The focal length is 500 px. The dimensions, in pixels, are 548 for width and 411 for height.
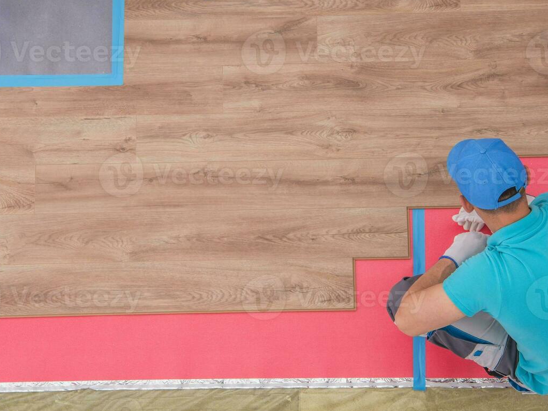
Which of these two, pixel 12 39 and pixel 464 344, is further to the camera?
pixel 12 39

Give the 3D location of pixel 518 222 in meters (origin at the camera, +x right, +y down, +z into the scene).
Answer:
(0.65, 0.05, 1.31)

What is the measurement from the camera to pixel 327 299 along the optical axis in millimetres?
1947

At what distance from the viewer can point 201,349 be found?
6.45ft

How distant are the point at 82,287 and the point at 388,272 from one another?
1.19 m

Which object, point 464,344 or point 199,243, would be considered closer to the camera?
point 464,344

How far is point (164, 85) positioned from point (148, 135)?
0.21 metres

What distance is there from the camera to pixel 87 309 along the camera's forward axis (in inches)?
78.8

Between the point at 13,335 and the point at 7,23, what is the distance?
126 centimetres

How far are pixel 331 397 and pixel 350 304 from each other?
35 cm

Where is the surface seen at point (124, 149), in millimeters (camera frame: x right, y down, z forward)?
(-594, -223, 2037)

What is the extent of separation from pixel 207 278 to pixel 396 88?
3.48 ft

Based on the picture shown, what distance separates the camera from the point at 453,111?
1.95 metres

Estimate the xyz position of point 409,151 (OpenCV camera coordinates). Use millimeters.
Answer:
(535, -213, 1955)

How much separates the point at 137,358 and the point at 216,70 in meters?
1.17

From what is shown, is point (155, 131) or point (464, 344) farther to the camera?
point (155, 131)

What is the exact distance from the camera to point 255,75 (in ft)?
6.64

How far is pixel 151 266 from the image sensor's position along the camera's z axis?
6.56ft

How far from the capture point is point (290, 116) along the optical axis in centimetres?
201

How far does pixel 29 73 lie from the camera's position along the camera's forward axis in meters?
2.09

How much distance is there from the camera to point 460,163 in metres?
1.38
